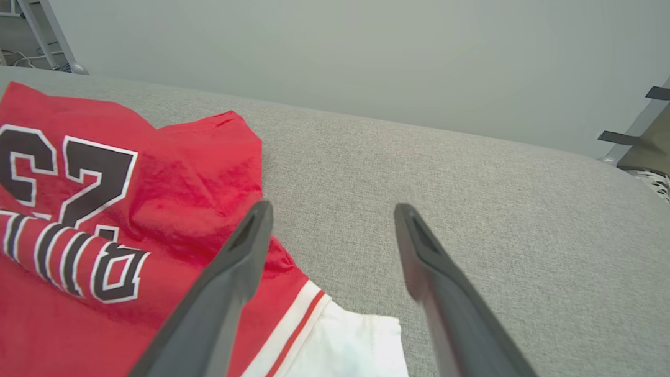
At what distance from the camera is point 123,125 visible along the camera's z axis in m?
0.205

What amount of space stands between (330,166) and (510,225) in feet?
0.534

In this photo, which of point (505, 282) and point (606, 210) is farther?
point (606, 210)

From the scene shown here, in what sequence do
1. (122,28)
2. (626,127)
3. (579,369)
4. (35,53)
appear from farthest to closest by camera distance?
1. (35,53)
2. (122,28)
3. (626,127)
4. (579,369)

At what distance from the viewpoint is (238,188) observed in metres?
0.239

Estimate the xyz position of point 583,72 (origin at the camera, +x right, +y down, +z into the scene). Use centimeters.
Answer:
(40.5, -18.9, 49.6)

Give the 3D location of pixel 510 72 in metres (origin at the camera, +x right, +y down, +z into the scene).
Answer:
(0.296, -0.197, 0.519)

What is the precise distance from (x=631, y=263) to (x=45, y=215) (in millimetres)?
439

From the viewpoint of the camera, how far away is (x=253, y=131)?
292 mm

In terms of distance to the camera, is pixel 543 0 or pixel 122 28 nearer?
pixel 543 0

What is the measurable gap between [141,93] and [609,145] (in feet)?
2.574

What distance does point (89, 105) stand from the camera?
0.734 feet

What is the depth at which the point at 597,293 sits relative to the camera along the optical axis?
0.733 feet

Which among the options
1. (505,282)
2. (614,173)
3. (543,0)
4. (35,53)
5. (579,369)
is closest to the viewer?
(579,369)

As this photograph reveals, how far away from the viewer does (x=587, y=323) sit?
0.672 feet

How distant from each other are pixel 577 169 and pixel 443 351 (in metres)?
0.379

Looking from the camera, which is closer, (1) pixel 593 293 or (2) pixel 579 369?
(2) pixel 579 369

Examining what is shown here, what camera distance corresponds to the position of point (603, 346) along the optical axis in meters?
0.195

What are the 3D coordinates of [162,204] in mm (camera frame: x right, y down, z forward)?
(-118, 11, 203)

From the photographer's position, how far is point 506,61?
0.509m

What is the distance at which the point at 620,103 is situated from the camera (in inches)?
20.40

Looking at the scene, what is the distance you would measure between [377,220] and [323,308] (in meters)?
0.092

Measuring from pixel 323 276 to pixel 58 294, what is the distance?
15.9cm
